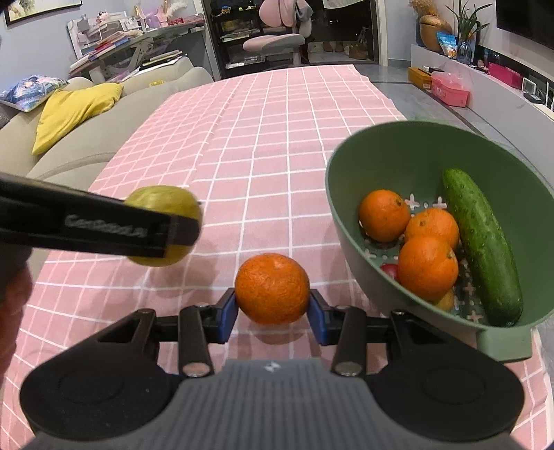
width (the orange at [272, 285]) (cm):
3.8
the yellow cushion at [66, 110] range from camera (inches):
30.7
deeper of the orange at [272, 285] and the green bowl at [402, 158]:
green bowl
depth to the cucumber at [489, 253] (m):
0.126
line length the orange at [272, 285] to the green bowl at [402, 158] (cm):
17.7
